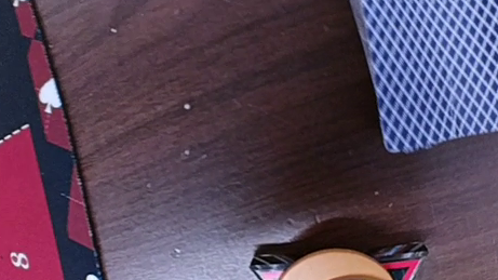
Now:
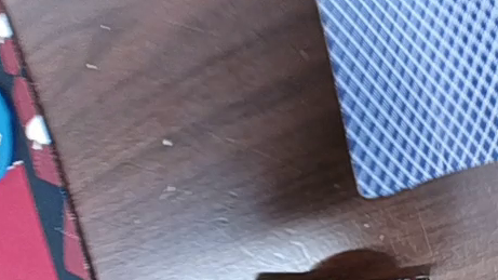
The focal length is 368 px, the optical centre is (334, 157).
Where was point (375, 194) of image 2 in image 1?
[398, 149]
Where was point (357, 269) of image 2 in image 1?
[364, 236]
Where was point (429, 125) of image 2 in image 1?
[444, 93]
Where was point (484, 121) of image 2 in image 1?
[491, 94]
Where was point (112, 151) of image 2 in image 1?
[129, 114]
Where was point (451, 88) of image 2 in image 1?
[463, 62]
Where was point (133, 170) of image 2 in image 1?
[149, 133]
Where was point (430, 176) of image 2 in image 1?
[444, 138]
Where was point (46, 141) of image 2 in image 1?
[59, 104]
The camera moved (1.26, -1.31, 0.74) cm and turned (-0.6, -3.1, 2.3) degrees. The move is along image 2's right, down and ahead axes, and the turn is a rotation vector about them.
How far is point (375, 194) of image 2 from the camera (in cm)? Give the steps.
In image 1: (398, 149)
Lens distortion: small
Without the rotation = (398, 149) rotated by (0.6, 3.1, -2.3) degrees = (418, 142)
Disparity in y = 142 - 194 = -52 px
Pixels from centre = 142 - 157 = -15 px
Depth = (focal length * move down - pixels from centre * move ahead) / disparity = (368 * (-1.31) - (-15) * 0.74) / (-52) = (-482.08 - (-11.1)) / (-52) = -470.98 / (-52) = 9.1 cm
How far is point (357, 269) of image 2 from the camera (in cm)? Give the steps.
In image 1: (364, 236)
Lens distortion: small
Without the rotation = (364, 236) rotated by (0.6, 3.1, -2.3) degrees = (387, 231)
Disparity in y = 231 - 269 = -38 px
Pixels from centre = 231 - 157 = 74 px
Depth = (focal length * move down - pixels from centre * move ahead) / disparity = (368 * (-1.31) - 74 * 0.74) / (-38) = (-482.08 - 54.76) / (-38) = -536.84 / (-38) = 14.1 cm
